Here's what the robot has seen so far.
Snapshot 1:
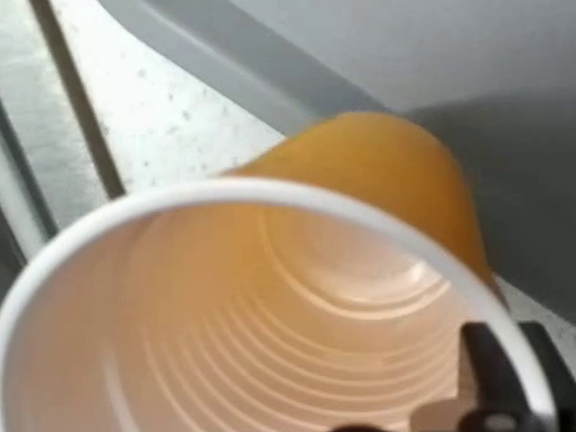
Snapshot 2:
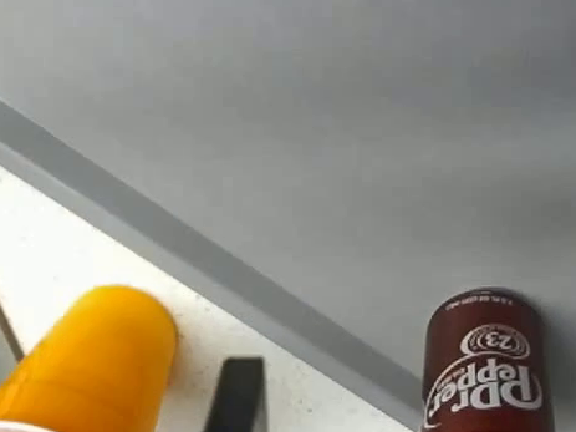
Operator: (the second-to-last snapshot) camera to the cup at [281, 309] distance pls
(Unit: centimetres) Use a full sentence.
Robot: The cup at [281, 309] lies at roughly 24.0 cm from the camera.
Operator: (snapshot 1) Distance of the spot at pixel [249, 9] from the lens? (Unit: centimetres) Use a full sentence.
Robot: Measured from the camera, the spot at pixel [249, 9] is 27.2 cm away.
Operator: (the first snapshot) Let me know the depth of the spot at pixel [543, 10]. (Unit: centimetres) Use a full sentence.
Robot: The spot at pixel [543, 10] appears at a camera distance of 25.5 cm.
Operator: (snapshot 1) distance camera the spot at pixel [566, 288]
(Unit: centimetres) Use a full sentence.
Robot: The camera is separated from the spot at pixel [566, 288] by 27.7 cm.
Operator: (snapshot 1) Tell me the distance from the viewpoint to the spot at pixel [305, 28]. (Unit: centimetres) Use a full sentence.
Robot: In camera coordinates, the spot at pixel [305, 28] has a depth of 27.1 cm.
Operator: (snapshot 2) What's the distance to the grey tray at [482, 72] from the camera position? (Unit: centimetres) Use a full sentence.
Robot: Seen from the camera, the grey tray at [482, 72] lies at a depth of 36.9 cm.
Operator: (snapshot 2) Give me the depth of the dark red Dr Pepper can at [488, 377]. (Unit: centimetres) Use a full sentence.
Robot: The range from the camera to the dark red Dr Pepper can at [488, 377] is 36.6 cm.
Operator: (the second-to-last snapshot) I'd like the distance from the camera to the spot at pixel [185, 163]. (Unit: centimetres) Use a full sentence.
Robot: The depth of the spot at pixel [185, 163] is 30.3 cm.
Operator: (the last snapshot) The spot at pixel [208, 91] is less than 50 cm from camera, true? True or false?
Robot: True
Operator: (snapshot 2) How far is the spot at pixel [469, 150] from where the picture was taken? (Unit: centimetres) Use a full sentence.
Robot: Judging by eye, the spot at pixel [469, 150] is 38.7 cm from the camera.
